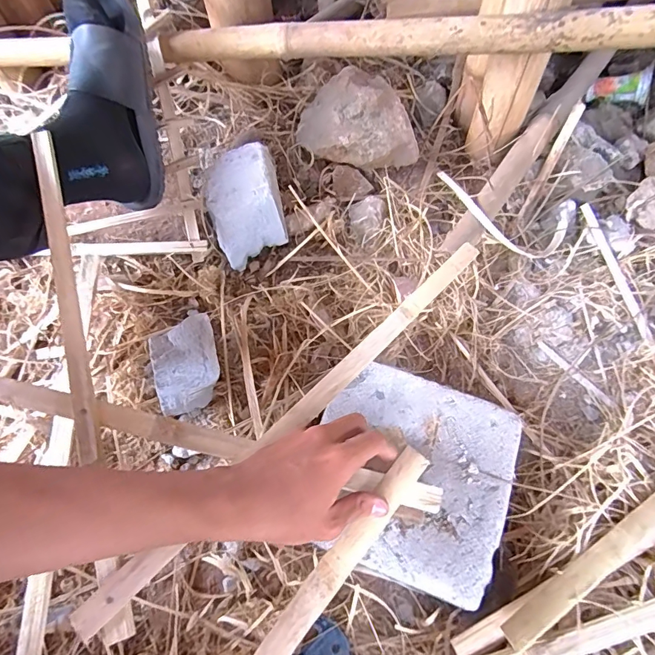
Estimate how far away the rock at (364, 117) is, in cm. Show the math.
Edge pixels: (295, 139), (416, 139)
True size ≈ 19.4 cm
Size in pixels = 416 − 295 = 121 px
Focal length ≈ 420 px
Distance from the camera = focal length × true size / size in pixels = 420 × 19.4 / 121 = 67.3 cm
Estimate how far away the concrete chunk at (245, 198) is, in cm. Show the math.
Edge pixels: (223, 153), (257, 256)
True size ≈ 15.9 cm
Size in pixels = √((257 − 223)² + (256 − 153)²) = 108 px
Distance from the camera = focal length × true size / size in pixels = 420 × 15.9 / 108 = 61.8 cm
